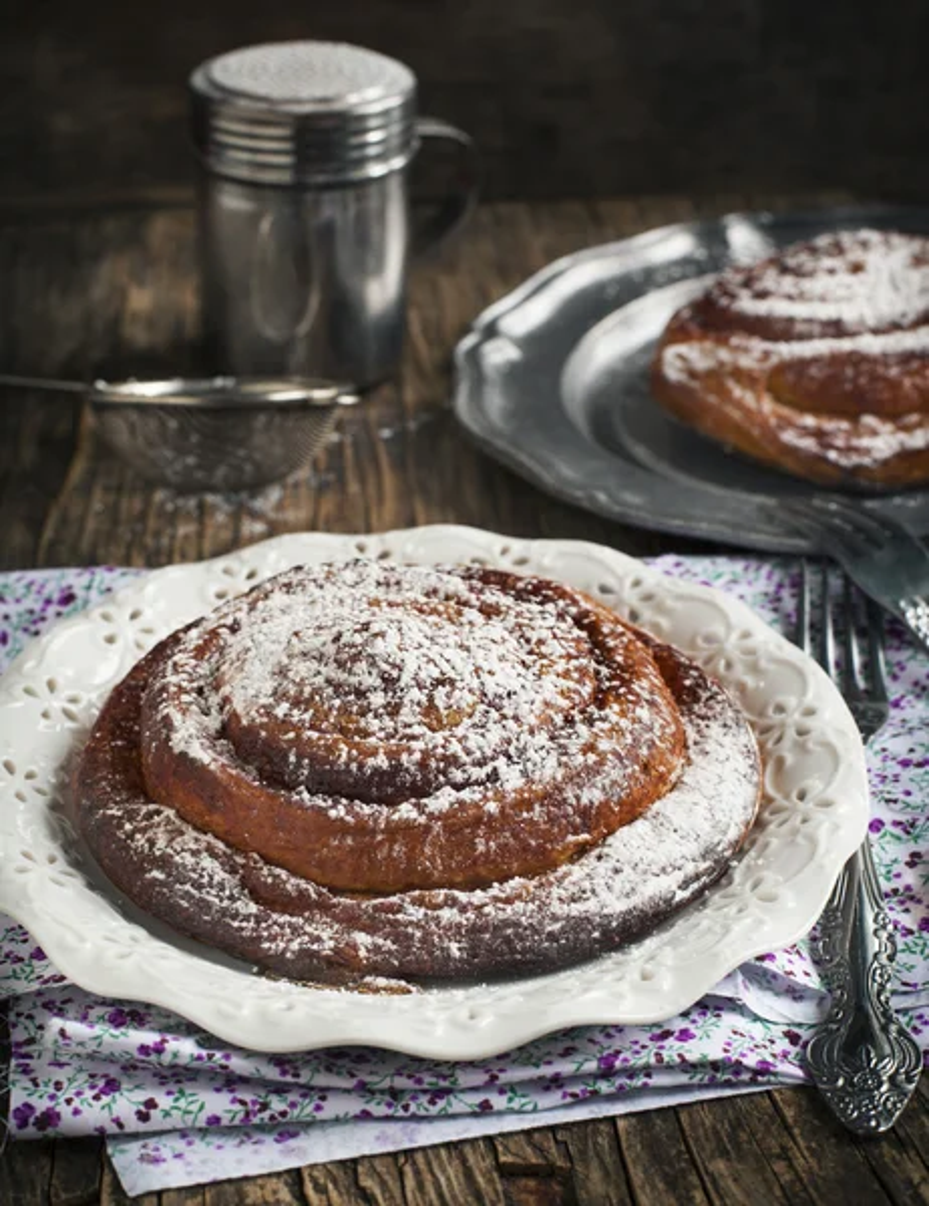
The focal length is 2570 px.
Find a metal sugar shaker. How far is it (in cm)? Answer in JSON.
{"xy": [310, 208], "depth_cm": 79.4}
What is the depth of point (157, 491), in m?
0.760
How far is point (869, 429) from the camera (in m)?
0.739
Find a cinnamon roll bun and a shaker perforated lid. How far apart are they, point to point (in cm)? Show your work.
Cinnamon roll bun: at (413, 778), depth ≈ 50.9 cm
Shaker perforated lid: at (304, 113), depth ≈ 77.5 cm
Offset in the image plane ≈ 18.6 cm
Depth offset = 77.5 − 50.9 = 26.6 cm
Total distance = √(offset in the image plane² + depth offset²) = √(18.6² + 26.6²) = 32.5 cm
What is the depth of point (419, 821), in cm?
50.4
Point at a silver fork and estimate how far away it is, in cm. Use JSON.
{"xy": [857, 903], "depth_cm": 53.0}
